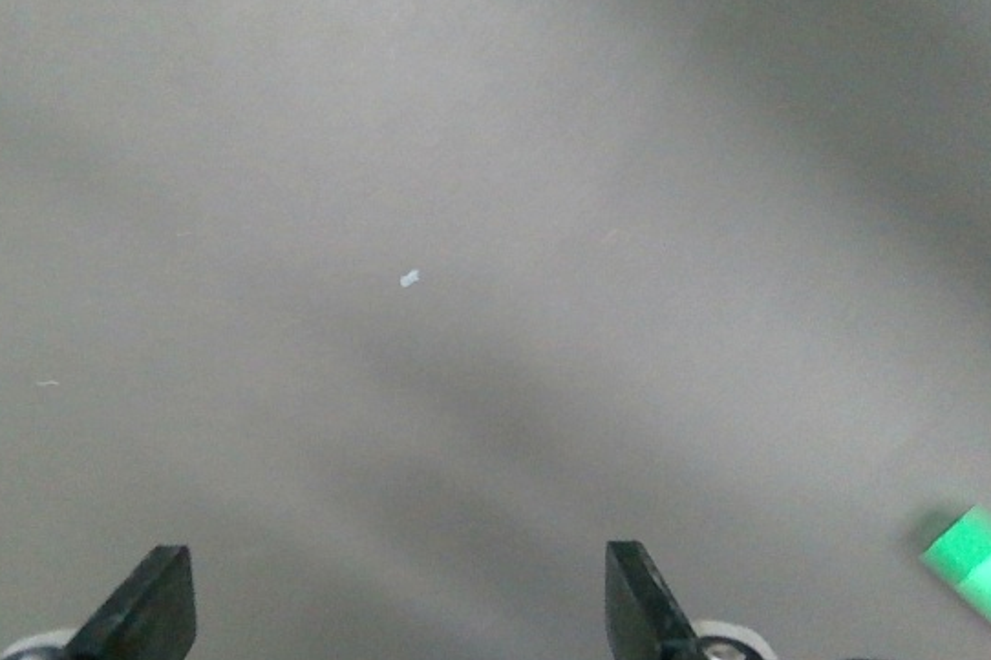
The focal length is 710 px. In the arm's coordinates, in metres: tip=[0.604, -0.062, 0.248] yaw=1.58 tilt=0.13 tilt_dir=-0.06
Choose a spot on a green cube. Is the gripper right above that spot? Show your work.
Green cube: pixel (975, 562)
Spot straight below the gripper: (432, 335)
Offset right in the picture ≈ 0.331 m
Offset up in the picture ≈ -0.150 m
Picture right, in the arm's axes = (cos(yaw), sin(yaw)) = (cos(1.58), sin(1.58)) = (-0.009, 1.000)
Picture up, in the arm's axes = (-sin(yaw), cos(yaw)) = (-1.000, -0.009)
Move = offset right * picture right + offset up * picture up = 0.331 * (-0.009, 1.000) + (-0.150) * (-1.000, -0.009) = (0.147, 0.332) m
Target = tip + move = (0.604, -0.062) + (0.147, 0.332) = (0.751, 0.270) m
Length of the move = sqrt(0.147^2 + 0.332^2) = 0.363 m
Lined up (within 0.02 m)? 0.363 >= 0.02, so no
